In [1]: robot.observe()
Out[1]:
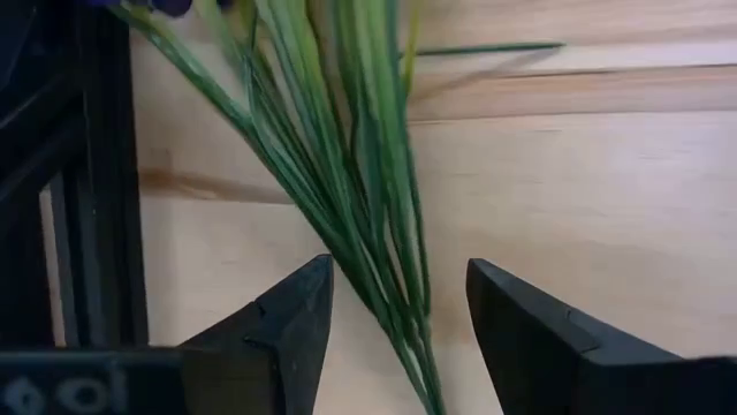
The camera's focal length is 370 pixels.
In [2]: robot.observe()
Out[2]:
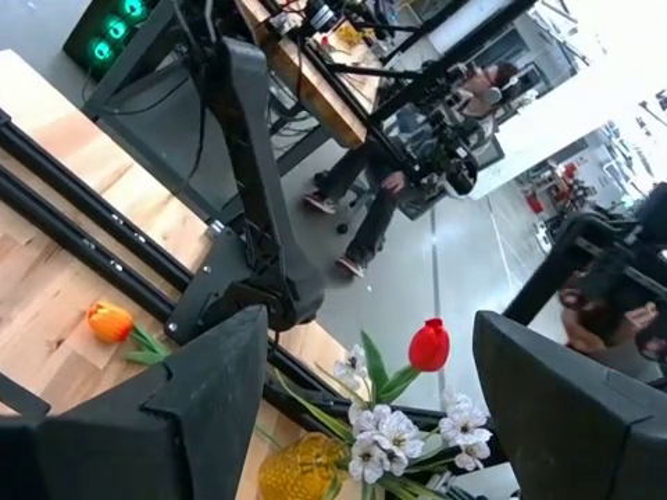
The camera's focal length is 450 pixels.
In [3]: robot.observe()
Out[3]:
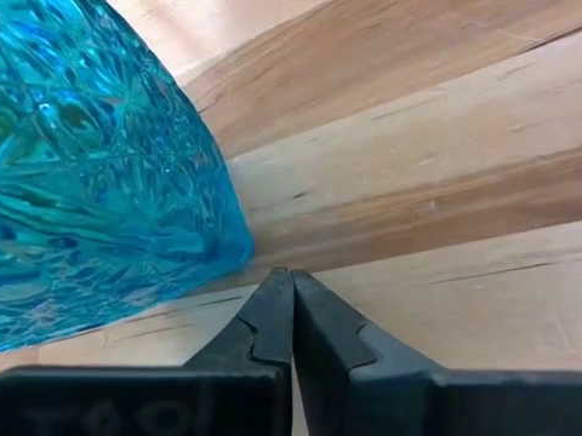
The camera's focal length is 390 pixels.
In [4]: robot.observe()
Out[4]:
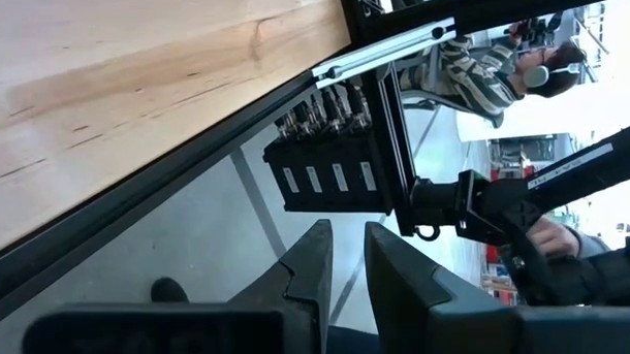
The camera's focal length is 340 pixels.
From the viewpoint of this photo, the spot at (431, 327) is 0.056 meters away.
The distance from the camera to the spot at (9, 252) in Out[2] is 0.432 meters.
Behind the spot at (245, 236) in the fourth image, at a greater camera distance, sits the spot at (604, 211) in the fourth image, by 3.309 meters.
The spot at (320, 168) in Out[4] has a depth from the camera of 0.484 meters.
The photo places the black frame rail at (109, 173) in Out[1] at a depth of 0.140 meters.
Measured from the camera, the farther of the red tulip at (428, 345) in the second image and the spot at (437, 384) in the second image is the spot at (437, 384) in the second image.
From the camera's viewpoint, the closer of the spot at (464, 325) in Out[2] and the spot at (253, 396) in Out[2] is the spot at (253, 396) in Out[2].
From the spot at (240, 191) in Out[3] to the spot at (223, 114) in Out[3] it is 0.031 meters.
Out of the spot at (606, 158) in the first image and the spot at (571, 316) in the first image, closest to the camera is the spot at (571, 316) in the first image.
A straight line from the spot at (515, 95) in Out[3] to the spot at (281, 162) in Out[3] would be 0.063 meters long.
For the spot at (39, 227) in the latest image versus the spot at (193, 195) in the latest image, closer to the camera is the spot at (39, 227) in the latest image.
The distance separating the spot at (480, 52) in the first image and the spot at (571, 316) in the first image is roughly 0.079 meters.
